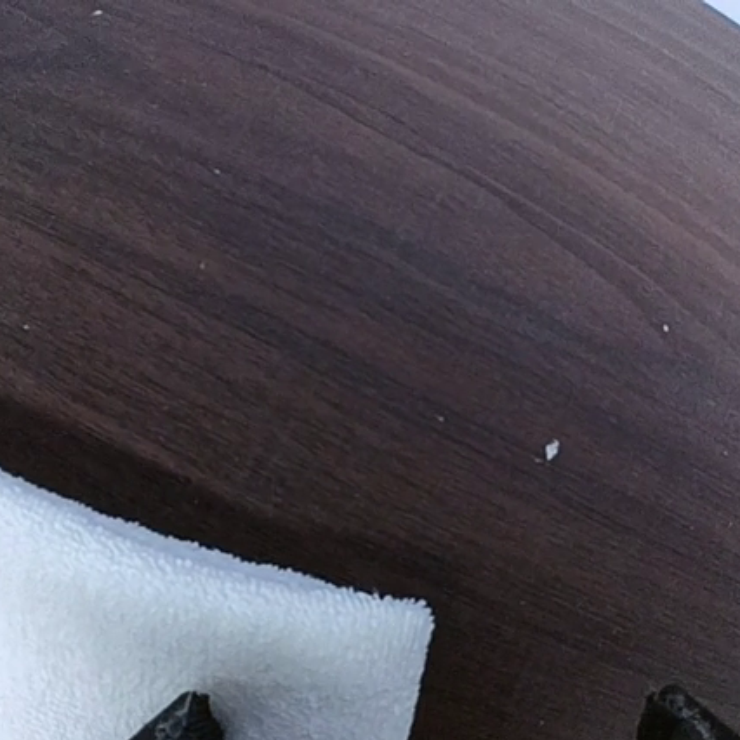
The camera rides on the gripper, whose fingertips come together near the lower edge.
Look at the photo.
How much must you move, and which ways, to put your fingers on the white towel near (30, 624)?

Left: 7.5 centimeters, up: 1.5 centimeters and forward: 0.2 centimeters

